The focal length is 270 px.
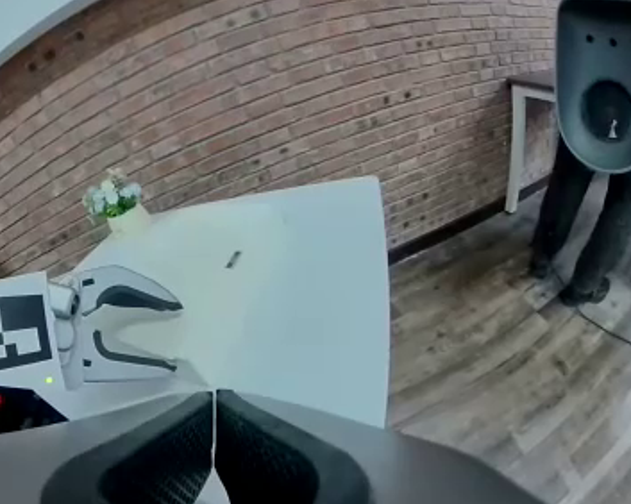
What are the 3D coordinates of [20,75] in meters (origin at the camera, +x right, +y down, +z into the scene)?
(-0.879, -0.619, 0.443)

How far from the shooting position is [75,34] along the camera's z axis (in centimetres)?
48.9

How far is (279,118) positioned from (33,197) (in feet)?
3.210

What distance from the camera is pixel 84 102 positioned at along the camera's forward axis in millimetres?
601

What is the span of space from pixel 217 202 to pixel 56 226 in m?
0.708

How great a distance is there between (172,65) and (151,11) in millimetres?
190

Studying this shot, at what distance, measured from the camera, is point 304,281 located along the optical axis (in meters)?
0.393

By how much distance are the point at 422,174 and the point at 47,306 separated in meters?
1.415

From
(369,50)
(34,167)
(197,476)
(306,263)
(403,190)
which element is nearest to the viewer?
(197,476)

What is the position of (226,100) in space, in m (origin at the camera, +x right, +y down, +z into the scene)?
(-0.267, -0.512, 0.812)

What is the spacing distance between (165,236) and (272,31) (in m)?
0.759

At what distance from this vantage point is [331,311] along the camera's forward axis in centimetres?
34.3

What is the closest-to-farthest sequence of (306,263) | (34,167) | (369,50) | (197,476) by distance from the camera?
(197,476) < (306,263) < (34,167) < (369,50)

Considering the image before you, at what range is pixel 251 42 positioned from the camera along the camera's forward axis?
755mm

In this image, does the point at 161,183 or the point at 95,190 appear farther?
the point at 161,183

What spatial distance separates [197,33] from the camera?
670 mm

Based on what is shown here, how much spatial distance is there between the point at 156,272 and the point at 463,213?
159.8 centimetres

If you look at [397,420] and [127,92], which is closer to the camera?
[127,92]

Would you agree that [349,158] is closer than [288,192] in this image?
No

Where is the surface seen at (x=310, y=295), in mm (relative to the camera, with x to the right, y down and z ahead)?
(-6, 58, 370)

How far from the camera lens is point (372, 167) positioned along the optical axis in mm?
1169

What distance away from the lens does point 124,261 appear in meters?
0.544

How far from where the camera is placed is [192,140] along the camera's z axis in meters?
0.825
